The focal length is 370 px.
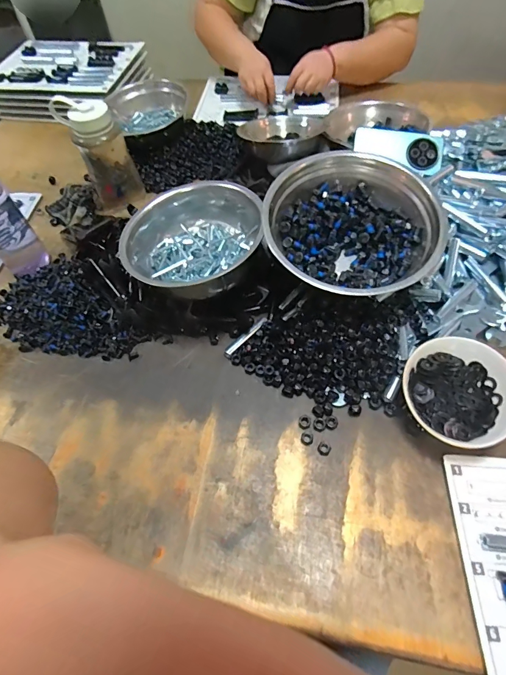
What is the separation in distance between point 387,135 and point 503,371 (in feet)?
1.588

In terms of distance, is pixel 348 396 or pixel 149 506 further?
pixel 348 396

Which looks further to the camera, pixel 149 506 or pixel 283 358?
pixel 283 358

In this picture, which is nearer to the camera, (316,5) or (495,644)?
(495,644)

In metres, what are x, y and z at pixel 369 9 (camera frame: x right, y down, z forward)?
(0.296, -0.834, 0.941)

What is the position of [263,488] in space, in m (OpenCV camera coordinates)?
(0.013, 0.189, 0.464)

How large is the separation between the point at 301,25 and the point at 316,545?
3.976 ft

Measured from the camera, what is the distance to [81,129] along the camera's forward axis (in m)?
0.623

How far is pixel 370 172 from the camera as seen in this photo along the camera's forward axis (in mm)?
500

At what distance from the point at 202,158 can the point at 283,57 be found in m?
0.481

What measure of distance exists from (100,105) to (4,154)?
0.482 m

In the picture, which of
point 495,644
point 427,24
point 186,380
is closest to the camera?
point 495,644

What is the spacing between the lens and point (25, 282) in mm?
640

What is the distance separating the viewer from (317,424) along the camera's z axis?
502 millimetres

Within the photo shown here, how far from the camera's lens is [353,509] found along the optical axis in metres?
0.445

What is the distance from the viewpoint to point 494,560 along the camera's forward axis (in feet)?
1.325

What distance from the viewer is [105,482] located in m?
0.476

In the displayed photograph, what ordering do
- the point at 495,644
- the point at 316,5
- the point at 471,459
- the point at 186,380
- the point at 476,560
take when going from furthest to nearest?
1. the point at 316,5
2. the point at 186,380
3. the point at 471,459
4. the point at 476,560
5. the point at 495,644

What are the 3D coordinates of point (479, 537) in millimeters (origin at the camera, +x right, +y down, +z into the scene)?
(254, 224, 414)

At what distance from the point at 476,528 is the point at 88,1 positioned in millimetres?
2387

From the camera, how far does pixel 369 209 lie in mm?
597

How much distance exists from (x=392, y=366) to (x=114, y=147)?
0.597m

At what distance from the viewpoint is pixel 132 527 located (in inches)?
17.66
